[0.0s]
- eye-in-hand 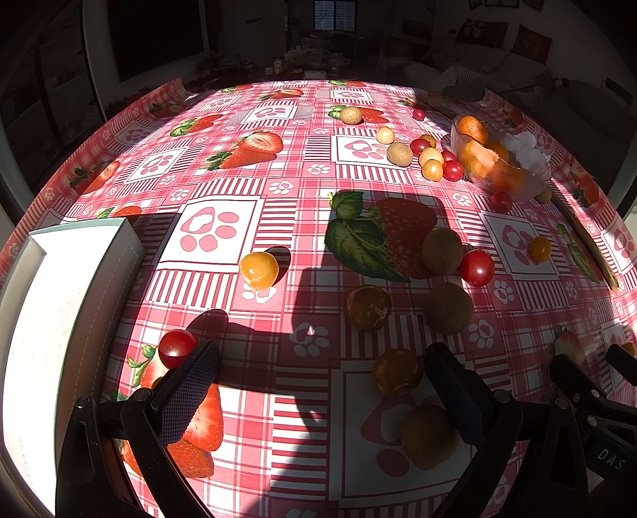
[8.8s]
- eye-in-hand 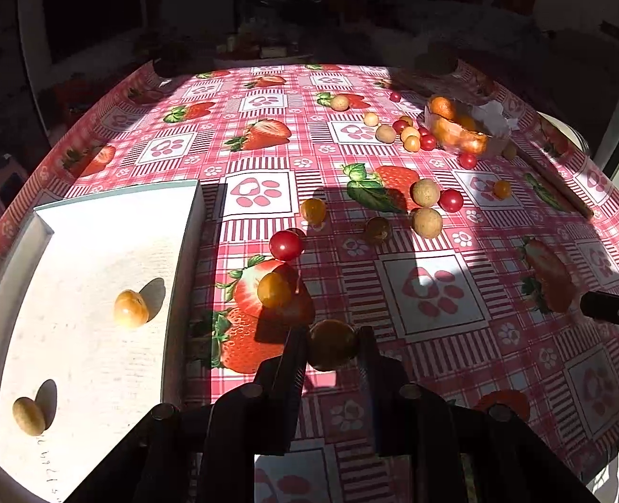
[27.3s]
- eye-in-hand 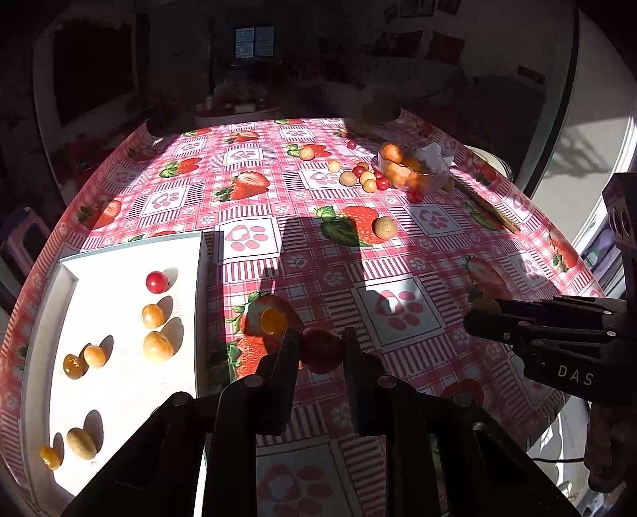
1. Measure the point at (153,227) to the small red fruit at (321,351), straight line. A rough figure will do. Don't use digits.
Twenty-eight centimetres.
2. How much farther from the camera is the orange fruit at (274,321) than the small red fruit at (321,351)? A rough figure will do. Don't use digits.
Seven centimetres.
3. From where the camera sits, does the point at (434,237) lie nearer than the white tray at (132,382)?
No.
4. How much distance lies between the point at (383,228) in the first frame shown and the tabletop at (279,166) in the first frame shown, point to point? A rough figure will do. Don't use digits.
Eleven centimetres.
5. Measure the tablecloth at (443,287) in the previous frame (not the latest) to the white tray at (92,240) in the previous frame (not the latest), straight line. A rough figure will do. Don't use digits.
Thirty centimetres.
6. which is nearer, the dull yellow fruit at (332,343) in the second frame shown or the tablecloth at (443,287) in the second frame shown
The dull yellow fruit.
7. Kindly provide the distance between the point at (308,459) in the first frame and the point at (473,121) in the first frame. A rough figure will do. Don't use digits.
Thirty-one centimetres.
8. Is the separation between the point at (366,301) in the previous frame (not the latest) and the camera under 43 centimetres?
Yes.
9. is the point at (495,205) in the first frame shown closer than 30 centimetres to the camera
Yes.
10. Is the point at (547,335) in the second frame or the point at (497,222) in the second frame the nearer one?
The point at (547,335) in the second frame.
